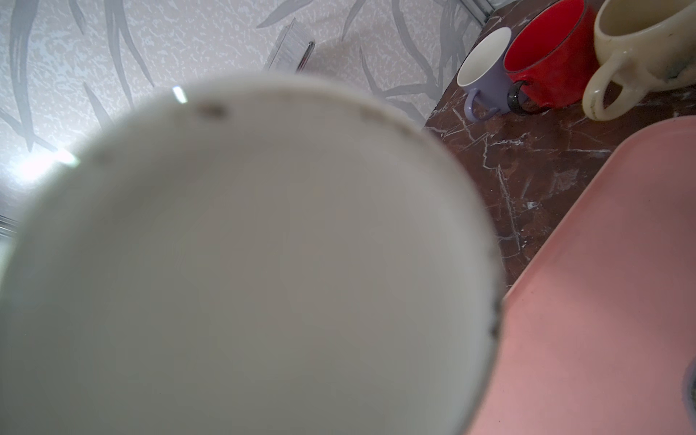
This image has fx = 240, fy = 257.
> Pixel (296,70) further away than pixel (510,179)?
yep
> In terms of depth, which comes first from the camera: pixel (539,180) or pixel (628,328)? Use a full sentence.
Between pixel (539,180) and pixel (628,328), the lens is nearest to pixel (628,328).
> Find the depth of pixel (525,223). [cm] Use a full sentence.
Pixel (525,223) appears at a camera distance of 30.7 cm.
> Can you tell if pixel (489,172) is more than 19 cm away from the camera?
yep
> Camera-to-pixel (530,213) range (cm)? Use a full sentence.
The camera sees pixel (530,213) at a depth of 30.7 cm.
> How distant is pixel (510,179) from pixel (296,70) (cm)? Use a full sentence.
A string stretched from pixel (296,70) to pixel (510,179) would measure 45.8 cm.
